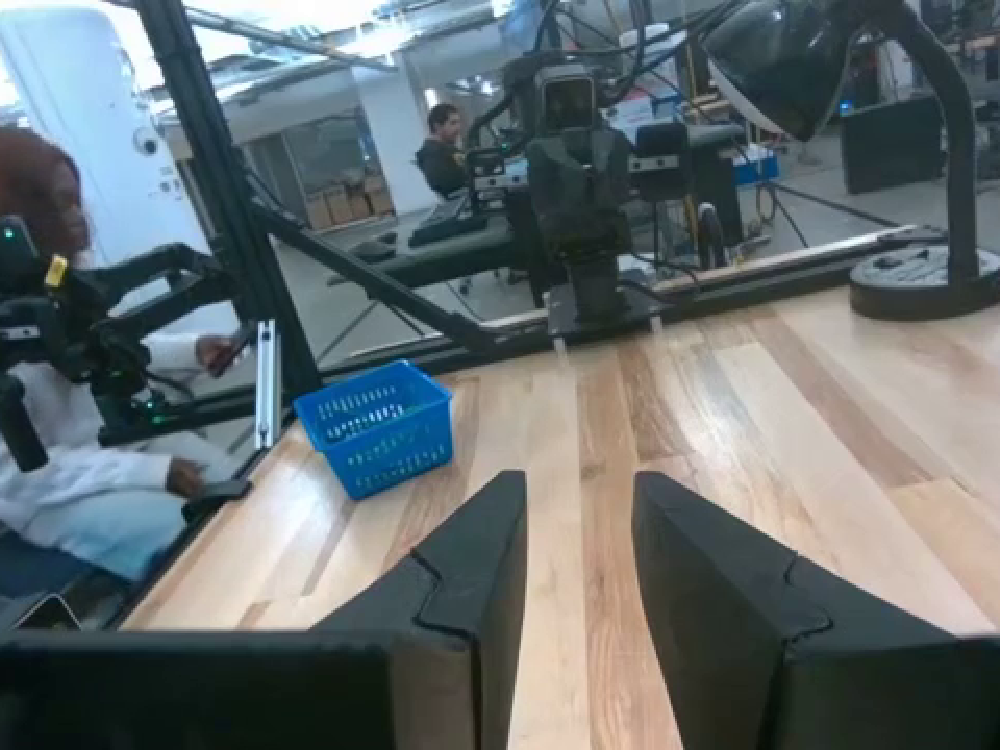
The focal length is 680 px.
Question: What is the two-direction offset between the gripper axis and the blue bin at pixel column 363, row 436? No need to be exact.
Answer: Left 13cm and down 17cm

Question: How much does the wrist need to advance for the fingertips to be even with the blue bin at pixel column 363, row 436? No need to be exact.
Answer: Approx. 37cm

